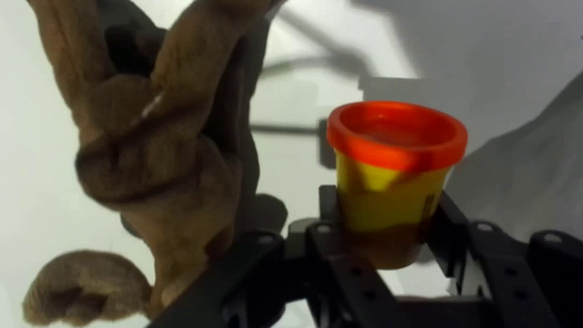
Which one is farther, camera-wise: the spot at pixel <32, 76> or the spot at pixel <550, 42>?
the spot at pixel <32, 76>
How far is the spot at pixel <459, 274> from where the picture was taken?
12.9 cm
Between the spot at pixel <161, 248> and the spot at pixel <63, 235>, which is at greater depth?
the spot at pixel <63, 235>
